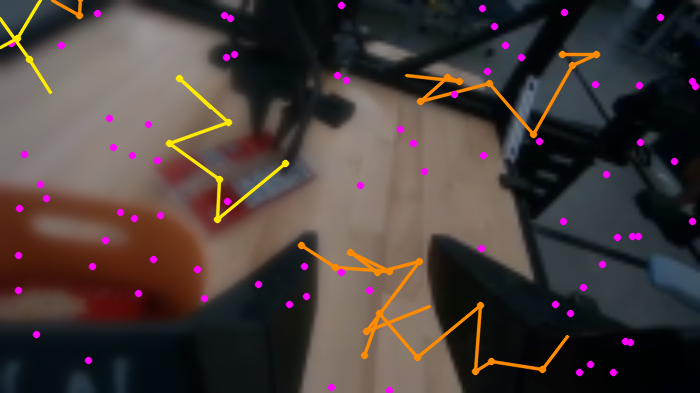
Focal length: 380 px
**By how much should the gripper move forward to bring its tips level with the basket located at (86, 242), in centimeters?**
The basket located at (86, 242): 13.5 centimeters.

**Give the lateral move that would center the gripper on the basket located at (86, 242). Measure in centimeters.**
That's 19.0 centimeters to the left.

